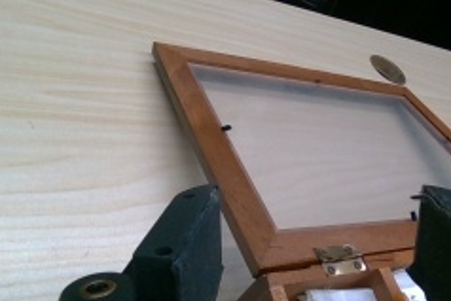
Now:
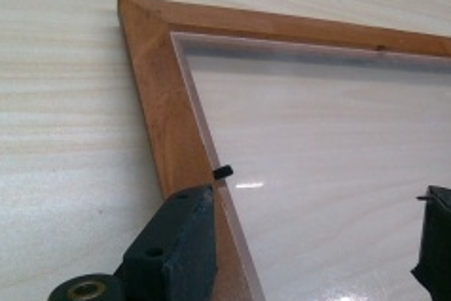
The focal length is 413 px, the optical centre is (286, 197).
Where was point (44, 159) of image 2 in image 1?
[115, 127]
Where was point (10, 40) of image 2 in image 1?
[89, 64]
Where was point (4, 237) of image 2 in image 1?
[97, 163]
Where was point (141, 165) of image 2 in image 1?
[171, 135]
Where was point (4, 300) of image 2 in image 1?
[100, 193]
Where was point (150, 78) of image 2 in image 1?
[179, 83]
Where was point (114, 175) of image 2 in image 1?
[156, 139]
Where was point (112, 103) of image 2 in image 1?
[151, 101]
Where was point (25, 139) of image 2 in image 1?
[103, 115]
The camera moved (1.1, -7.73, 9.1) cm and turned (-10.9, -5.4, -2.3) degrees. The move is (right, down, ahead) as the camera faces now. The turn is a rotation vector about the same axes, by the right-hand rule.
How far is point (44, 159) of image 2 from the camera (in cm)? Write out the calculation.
Match in image 1: (115, 127)
Lens distortion: small
Without the rotation = (115, 127) rotated by (10.9, 5.4, 2.3) degrees = (156, 40)
Shift in y = 40 − 159 = -119 px
Pixels from centre = 40 − 197 = -157 px
Depth = (focal length × move down − pixels from centre × move ahead) / shift = (413 × (-7.73) − (-157) × 9.1) / (-119) = (-3192.49 − (-1428.7)) / (-119) = -1763.79 / (-119) = 14.8 cm
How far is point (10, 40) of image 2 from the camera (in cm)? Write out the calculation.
Match in image 1: (89, 64)
Lens distortion: small
Without the rotation = (89, 64) rotated by (10.9, 5.4, 2.3) degrees = (128, -30)
Shift in x = 128 − 10 = 118 px
Pixels from centre = 128 − 286 = -158 px
Depth = (focal length × move right − pixels from centre × move ahead) / shift = (413 × 1.1 − (-158) × 9.1) / 118 = (454.3 − (-1437.8)) / 118 = 1892.1 / 118 = 16.0 cm
